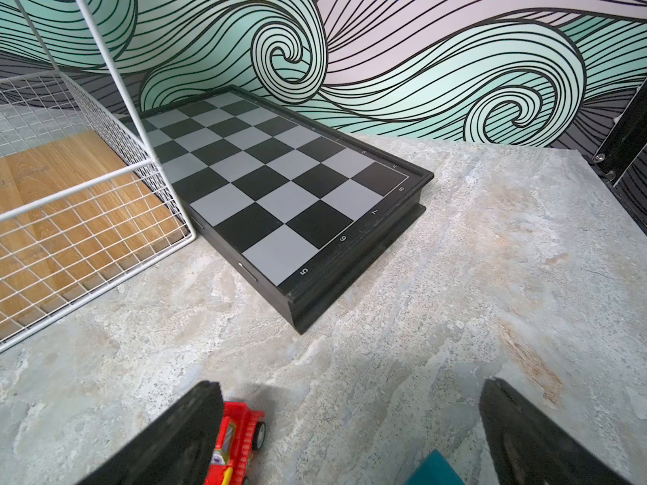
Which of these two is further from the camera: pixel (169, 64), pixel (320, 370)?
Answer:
Pixel (169, 64)
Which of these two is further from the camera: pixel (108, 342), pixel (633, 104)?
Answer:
Pixel (633, 104)
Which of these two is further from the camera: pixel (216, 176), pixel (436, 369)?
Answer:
Pixel (216, 176)
